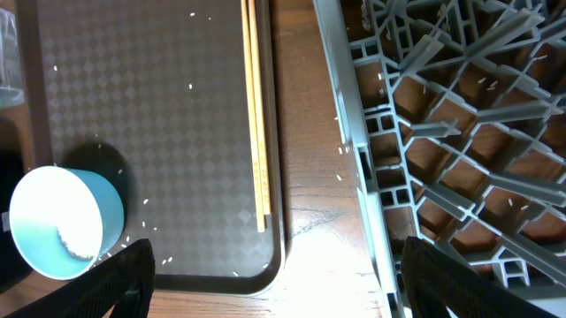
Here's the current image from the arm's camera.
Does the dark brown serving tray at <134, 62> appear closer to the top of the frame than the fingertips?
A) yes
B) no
A)
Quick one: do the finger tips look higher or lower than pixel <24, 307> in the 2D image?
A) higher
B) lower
A)
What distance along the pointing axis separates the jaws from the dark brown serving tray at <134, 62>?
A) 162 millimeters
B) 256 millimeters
B)
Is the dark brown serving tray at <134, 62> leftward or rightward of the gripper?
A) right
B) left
B)
